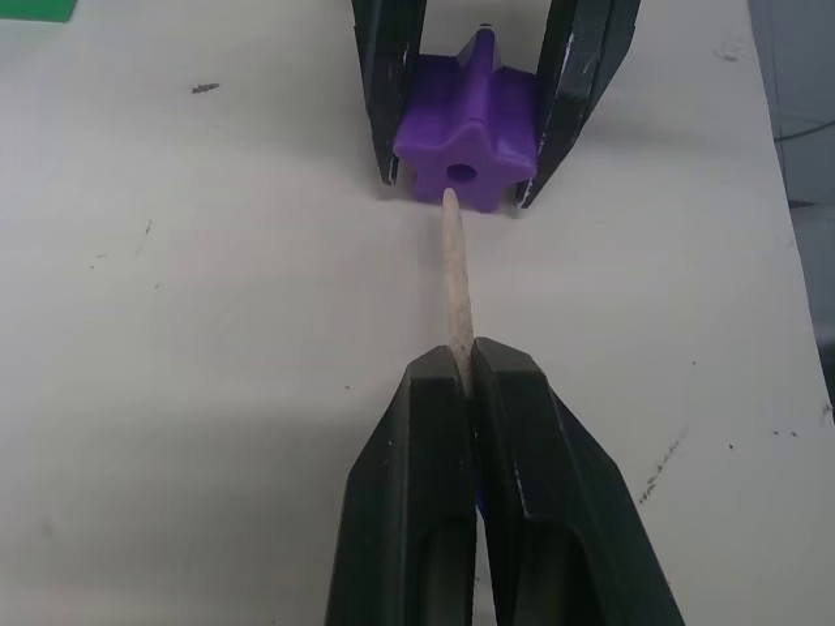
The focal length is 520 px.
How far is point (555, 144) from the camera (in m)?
0.114
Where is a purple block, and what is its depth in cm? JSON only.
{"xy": [465, 136], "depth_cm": 10.7}
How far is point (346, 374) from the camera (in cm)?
11.2
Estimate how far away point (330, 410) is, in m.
0.109
